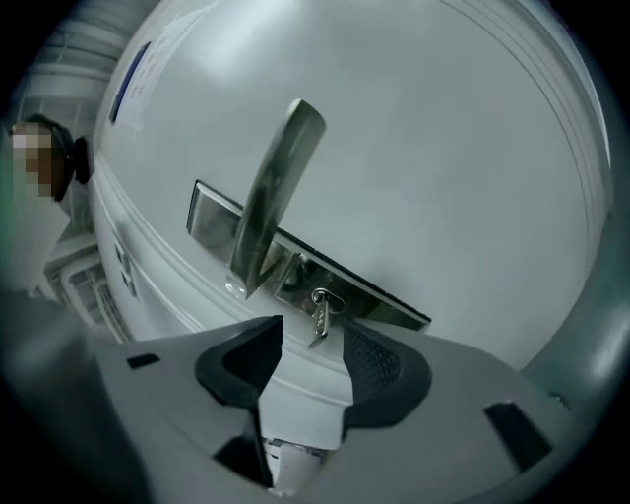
The lever handle at (275, 196) vs pixel (268, 307): is the first one nearer the camera?
A: No
B: Yes
B
How much more depth does pixel (249, 303) have than pixel (422, 305)?
A: 4.3 centimetres
B: 8.9 centimetres
C: 18.3 centimetres
D: 2.1 centimetres
A
What distance separates the lock plate at (380, 299) from the camera?
A: 128.1 centimetres
B: 60.5 centimetres
C: 28.5 centimetres
D: 13.5 centimetres
D
what is distance of pixel (359, 274) to the camera
A: 20.0 centimetres
B: 9.5 centimetres
C: 13.8 centimetres
C
